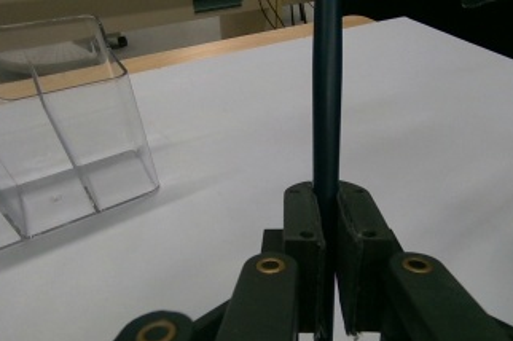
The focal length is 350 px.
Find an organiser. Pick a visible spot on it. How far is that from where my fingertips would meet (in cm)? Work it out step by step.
Where the fingertips would meet: at (318, 214), depth: about 11.4 cm
Organiser: at (53, 158), depth: about 18.8 cm
Forward = object depth - fingertip depth = 18.8 - 11.4 = 7.4 cm
Right of the fingertips: about -13.9 cm
Down from the fingertips: about -2.5 cm
Distance = sqrt(forward^2 + right^2 + down^2) = sqrt(7.4^2 + (-13.9)^2 + (-2.5)^2) = 15.9 cm
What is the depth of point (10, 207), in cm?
19.0
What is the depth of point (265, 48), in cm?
43.8
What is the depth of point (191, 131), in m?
0.30
